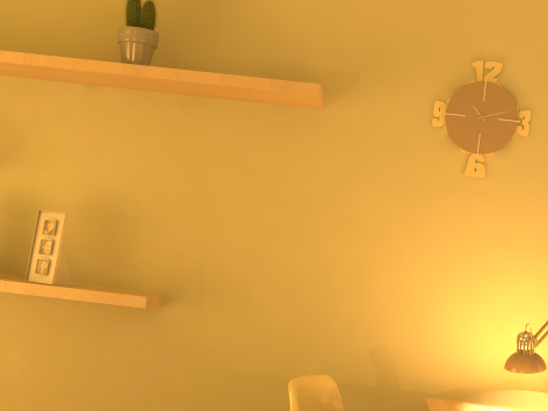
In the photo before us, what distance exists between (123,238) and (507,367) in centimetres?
153

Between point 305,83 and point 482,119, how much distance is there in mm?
698

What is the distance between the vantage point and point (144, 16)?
3.78 m

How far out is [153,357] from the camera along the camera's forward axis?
3.90 m

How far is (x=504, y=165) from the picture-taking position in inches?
150

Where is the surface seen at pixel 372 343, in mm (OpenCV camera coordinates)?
(367, 515, 3817)

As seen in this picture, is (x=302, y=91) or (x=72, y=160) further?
(x=72, y=160)

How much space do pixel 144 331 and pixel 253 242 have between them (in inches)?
21.1

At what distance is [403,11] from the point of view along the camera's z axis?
153 inches

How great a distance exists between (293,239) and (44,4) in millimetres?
1300

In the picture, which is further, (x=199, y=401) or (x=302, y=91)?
(x=199, y=401)

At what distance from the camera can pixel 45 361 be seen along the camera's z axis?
3936mm

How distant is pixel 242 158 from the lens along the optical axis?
3.92 meters

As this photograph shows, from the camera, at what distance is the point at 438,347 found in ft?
12.4

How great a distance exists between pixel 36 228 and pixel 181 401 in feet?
2.74

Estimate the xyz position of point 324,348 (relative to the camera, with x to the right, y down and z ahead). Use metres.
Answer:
(0.19, 0.54, 3.83)

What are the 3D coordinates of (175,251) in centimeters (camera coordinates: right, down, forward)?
(-37, 18, 392)

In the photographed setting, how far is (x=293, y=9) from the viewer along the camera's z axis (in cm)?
394

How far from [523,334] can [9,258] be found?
195cm

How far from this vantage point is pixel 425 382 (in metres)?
3.79

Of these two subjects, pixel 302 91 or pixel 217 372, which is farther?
pixel 217 372
